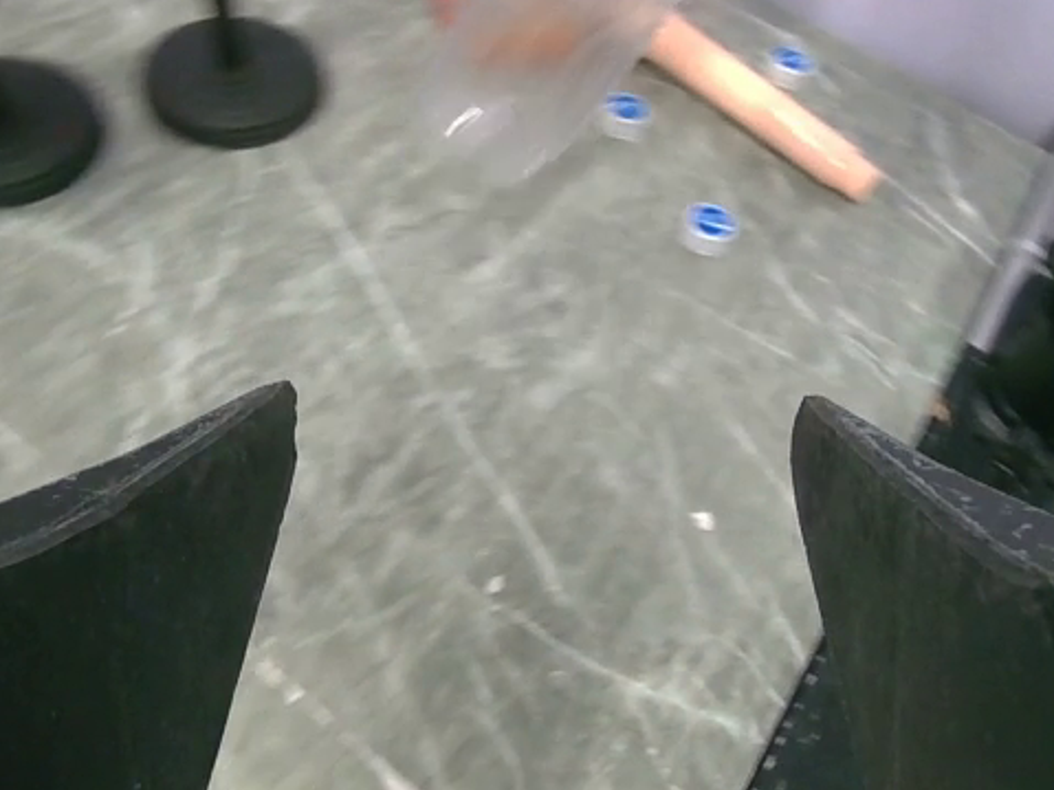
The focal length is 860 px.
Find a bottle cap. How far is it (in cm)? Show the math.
Location: (709, 229)
Opposite edges: (683, 228), (738, 228)
Size in pixels = 738 − 683 = 55 px
True size ≈ 3.4 cm
Distance from the camera = focal length × true size ÷ size in pixels = 860 × 3.4 ÷ 55 = 53.2 cm
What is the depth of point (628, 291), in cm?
49.6
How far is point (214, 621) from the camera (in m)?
0.116
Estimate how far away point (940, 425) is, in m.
0.476
